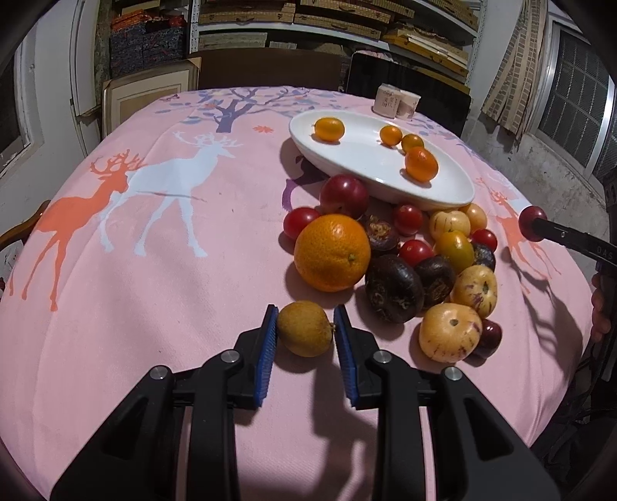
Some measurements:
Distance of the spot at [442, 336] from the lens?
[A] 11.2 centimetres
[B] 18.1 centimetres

[A]

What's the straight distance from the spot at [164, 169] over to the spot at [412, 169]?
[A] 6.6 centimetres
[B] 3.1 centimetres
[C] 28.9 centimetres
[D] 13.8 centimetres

[C]

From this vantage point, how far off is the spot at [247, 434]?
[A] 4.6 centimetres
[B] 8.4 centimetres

[B]

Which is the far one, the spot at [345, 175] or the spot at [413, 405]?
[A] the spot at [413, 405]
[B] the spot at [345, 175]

[B]

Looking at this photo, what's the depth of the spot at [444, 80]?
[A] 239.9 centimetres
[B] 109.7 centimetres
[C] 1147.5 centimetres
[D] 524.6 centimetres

[B]

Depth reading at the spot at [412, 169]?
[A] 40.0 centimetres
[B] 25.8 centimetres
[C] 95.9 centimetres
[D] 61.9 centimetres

[B]

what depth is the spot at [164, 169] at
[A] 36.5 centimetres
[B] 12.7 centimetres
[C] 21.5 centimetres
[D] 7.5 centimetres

[C]

